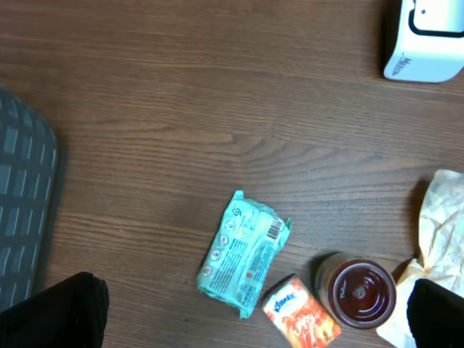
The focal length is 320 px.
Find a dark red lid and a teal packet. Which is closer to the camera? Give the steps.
Dark red lid: at (363, 292), depth: about 29.5 cm
Teal packet: at (252, 234), depth: about 36.7 cm
Comparison: 29.5 < 36.7
Closer: dark red lid
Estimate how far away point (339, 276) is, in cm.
29.7
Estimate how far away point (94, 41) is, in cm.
42.8
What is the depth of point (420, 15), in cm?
35.4
